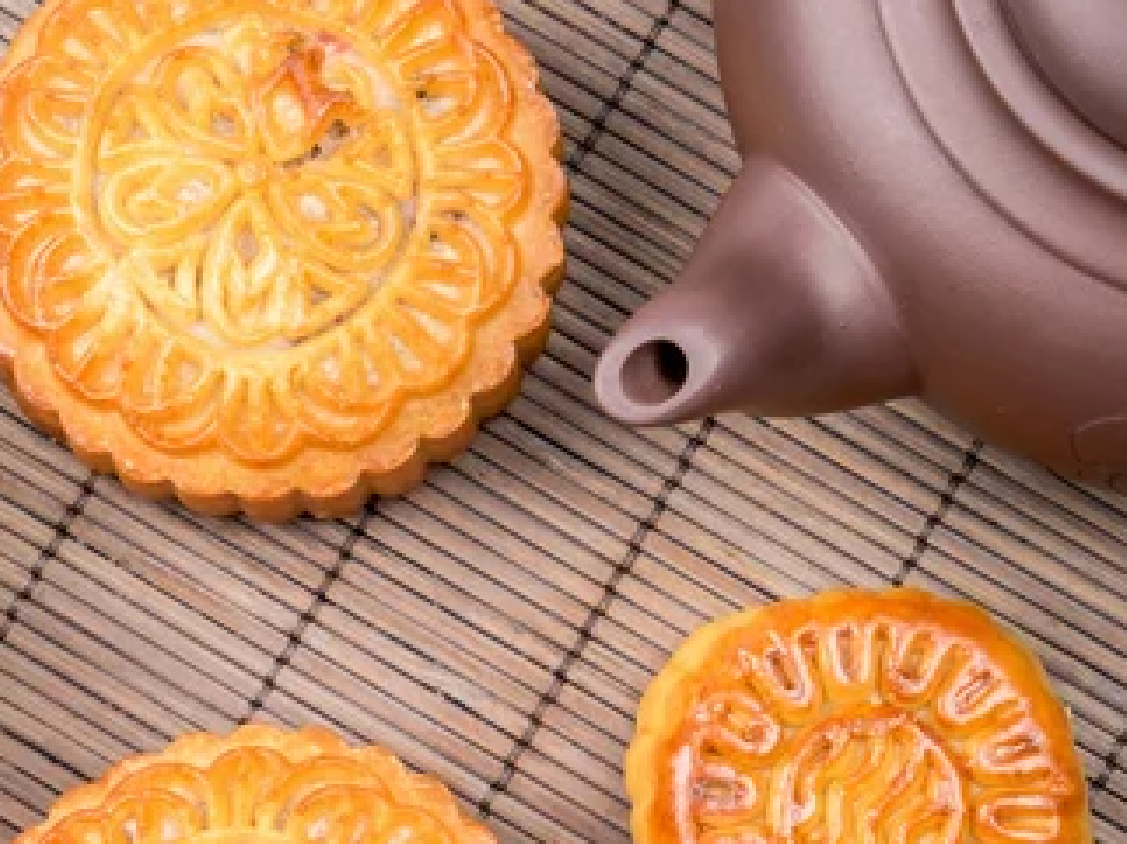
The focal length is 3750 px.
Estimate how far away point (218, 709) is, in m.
0.50
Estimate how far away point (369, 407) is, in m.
0.48
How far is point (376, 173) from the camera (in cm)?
47.8
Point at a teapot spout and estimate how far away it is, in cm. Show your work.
Position in the image: (761, 316)
Edges: (596, 390), (876, 271)
Size in pixels = sqrt((876 - 596)**2 + (390 - 271)**2) = 304 px
True size ~ 3.5 cm
Distance from the camera = focal length * true size / size in pixels = 3750 * 3.5 / 304 = 43.2 cm
